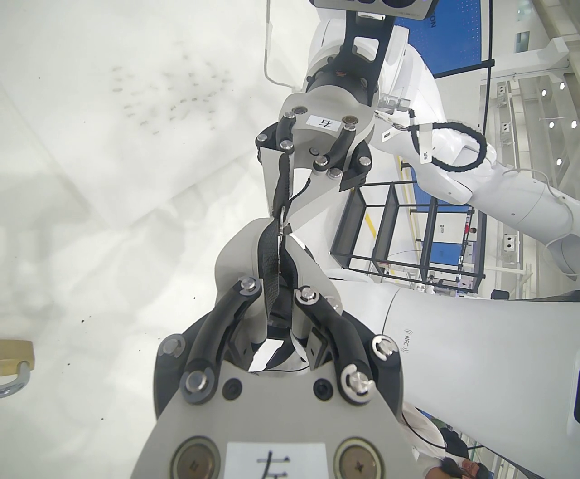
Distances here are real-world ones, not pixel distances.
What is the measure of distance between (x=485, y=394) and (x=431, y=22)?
3.026 m

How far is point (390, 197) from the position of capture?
216.4 cm

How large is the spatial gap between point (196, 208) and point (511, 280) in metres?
6.091

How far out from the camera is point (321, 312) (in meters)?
0.083

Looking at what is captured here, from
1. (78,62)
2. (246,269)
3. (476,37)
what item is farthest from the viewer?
(476,37)

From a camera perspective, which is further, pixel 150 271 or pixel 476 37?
pixel 476 37

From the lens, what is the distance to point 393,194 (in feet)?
7.397

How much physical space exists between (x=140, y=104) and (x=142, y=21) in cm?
7.6

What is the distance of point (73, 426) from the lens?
0.564ft

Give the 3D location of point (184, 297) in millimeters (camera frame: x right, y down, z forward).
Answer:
(-115, 68, 253)

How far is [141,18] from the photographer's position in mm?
177

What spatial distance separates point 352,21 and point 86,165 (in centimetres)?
22.8

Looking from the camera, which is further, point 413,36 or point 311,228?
point 413,36

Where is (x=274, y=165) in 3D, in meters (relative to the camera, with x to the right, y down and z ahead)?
(-0.005, -0.050, 0.146)

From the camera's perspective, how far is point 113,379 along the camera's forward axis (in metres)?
0.199

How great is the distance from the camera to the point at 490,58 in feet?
6.270

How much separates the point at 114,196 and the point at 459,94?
3575 millimetres

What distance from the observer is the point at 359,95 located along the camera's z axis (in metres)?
0.175

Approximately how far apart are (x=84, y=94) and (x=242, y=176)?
0.179 meters

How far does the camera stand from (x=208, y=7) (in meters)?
0.226

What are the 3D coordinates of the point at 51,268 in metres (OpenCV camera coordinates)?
(-0.178, 0.022, 0.156)

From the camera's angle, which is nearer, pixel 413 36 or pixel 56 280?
pixel 56 280

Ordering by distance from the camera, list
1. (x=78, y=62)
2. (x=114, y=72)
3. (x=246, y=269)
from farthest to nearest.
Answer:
(x=114, y=72) → (x=78, y=62) → (x=246, y=269)
